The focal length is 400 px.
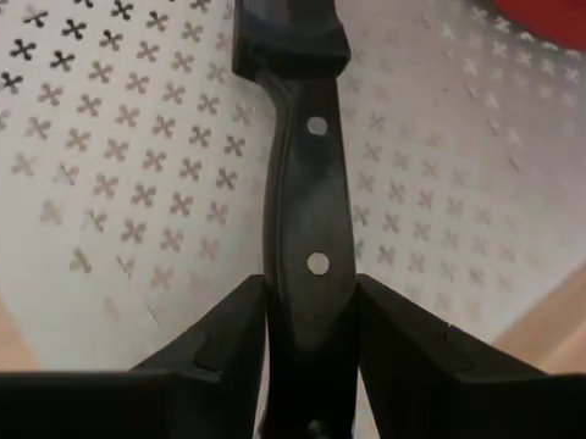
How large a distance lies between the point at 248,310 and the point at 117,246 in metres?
0.055

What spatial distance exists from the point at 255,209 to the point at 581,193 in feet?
0.420

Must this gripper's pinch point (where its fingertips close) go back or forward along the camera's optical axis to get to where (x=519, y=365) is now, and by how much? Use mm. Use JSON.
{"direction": "back", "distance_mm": 48}

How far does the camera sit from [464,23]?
156 mm

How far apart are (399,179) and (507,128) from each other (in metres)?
0.051

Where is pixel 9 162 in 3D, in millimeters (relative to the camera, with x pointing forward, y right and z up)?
(109, -81, 16)

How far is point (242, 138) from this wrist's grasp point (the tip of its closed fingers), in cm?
5.5

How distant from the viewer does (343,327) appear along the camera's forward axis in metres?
0.094

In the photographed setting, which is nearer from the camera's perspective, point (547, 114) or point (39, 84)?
point (39, 84)

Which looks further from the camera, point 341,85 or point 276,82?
point 341,85

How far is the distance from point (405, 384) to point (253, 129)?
89mm

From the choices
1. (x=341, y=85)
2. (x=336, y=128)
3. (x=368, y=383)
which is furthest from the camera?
(x=341, y=85)

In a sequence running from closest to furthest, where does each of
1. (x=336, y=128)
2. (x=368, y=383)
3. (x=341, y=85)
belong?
(x=368, y=383), (x=336, y=128), (x=341, y=85)

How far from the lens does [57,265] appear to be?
0.354 ft

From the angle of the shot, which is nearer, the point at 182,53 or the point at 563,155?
the point at 182,53

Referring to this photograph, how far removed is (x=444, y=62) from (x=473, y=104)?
0.062 ft

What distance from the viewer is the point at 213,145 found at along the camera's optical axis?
0.410 feet

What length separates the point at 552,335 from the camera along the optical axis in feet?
1.000

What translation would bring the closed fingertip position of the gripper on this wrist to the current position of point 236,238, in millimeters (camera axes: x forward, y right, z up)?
(12, -23, 14)

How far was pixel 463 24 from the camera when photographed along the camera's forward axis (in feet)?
0.511

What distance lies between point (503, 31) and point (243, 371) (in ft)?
0.540

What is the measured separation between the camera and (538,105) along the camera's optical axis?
158 millimetres

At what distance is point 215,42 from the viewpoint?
131mm

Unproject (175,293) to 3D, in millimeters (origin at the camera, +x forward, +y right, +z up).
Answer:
(115, -35, -22)

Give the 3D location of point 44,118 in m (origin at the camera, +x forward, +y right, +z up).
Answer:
(0.113, -0.074, 0.030)

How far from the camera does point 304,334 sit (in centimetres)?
9.2

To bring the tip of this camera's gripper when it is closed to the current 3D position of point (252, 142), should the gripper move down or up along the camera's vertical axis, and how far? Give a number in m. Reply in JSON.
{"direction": "up", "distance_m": 0.045}
